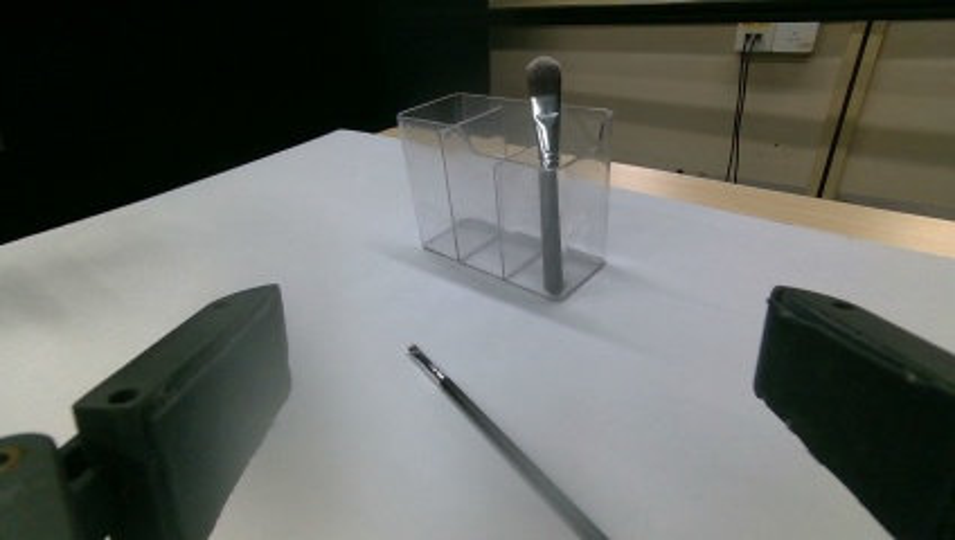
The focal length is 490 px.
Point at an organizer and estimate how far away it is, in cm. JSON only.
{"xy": [476, 237], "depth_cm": 31.6}
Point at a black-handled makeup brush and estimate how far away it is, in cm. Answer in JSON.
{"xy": [541, 68], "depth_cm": 29.1}
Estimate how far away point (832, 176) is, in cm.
124.2
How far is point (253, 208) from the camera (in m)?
0.472
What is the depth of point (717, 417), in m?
0.212
